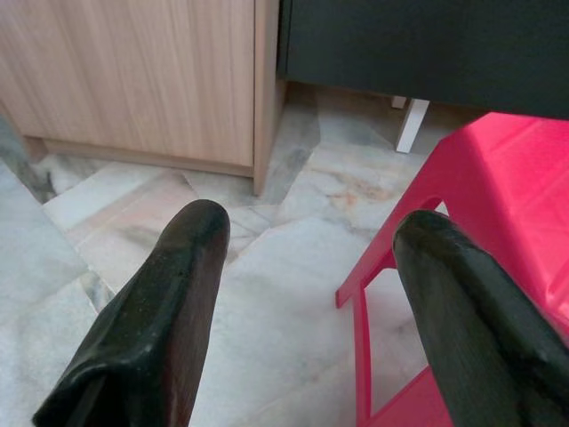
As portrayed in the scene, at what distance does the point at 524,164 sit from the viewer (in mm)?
320

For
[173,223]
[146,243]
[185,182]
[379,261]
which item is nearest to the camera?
[173,223]

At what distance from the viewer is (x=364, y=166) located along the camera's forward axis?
1023mm

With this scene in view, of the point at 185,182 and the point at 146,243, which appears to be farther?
the point at 185,182

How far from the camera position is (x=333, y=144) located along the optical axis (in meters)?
1.080

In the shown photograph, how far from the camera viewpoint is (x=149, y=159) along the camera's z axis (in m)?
0.897

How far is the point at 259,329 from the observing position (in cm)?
67.9

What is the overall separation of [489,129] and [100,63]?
2.249ft

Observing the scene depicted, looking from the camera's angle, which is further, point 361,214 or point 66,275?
point 361,214

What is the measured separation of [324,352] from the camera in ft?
2.160

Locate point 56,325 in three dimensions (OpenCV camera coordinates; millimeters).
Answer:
(-420, 209, 657)

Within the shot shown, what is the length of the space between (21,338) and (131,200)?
1.157ft

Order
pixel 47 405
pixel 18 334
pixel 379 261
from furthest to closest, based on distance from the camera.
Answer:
pixel 18 334 > pixel 379 261 > pixel 47 405

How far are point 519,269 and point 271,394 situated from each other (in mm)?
484

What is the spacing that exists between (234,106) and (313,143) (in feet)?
1.291

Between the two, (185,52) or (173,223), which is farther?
(185,52)

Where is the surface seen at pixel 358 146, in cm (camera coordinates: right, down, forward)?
(21.6, -19.2, 108.6)

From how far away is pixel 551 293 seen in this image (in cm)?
22.7

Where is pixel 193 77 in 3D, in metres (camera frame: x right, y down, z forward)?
(-0.178, -0.254, 0.692)

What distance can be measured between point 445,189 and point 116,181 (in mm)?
796

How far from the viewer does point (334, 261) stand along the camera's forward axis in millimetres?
797

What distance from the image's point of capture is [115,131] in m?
0.815

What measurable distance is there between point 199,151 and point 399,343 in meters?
0.582
